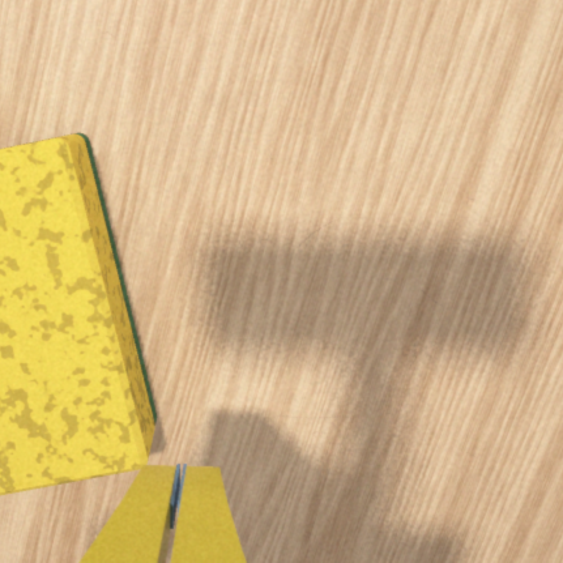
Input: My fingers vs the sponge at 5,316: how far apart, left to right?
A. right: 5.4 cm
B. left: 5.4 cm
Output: B. left: 5.4 cm
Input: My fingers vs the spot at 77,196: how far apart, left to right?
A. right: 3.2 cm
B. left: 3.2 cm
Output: B. left: 3.2 cm
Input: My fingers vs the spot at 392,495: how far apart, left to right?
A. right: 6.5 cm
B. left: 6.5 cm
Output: A. right: 6.5 cm
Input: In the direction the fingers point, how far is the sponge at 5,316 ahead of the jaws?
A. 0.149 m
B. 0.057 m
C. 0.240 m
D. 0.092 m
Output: B. 0.057 m
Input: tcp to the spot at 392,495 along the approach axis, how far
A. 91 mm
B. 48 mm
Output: A. 91 mm
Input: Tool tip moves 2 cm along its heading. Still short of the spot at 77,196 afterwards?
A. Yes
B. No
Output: A. Yes
